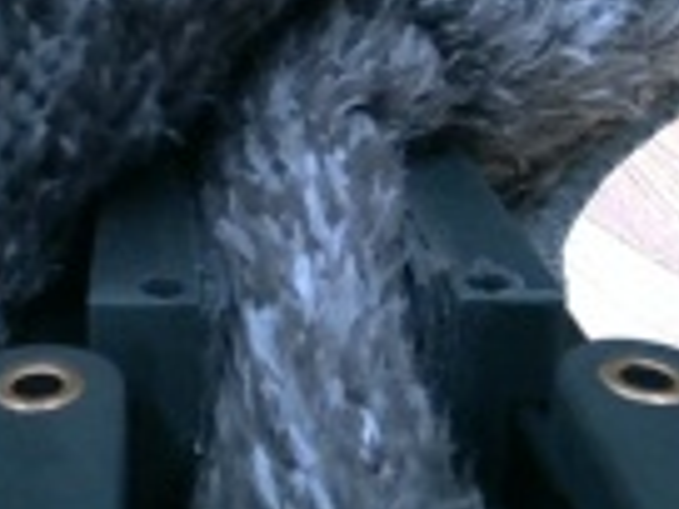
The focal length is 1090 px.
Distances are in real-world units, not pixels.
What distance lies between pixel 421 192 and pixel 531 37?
1.7 centimetres

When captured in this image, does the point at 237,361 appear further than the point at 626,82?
No

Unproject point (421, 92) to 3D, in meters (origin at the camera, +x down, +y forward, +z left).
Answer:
(-0.013, 0.090, -0.007)

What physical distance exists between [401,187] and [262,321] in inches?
0.69

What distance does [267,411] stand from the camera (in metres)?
0.077

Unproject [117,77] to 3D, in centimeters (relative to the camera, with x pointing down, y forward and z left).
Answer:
(-1.3, 7.8, 1.6)

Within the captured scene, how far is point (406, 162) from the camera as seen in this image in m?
0.094

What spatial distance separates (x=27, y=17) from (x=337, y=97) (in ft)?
0.084

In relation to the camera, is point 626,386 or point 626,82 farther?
point 626,82

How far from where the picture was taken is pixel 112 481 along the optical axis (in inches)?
2.44

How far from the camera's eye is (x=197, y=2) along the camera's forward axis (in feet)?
0.254

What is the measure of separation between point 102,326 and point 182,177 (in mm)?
17

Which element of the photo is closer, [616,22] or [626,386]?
[626,386]

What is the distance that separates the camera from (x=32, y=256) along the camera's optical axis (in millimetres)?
84

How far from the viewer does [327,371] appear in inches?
3.05

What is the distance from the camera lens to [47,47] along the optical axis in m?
0.074

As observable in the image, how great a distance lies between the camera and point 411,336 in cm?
8.2
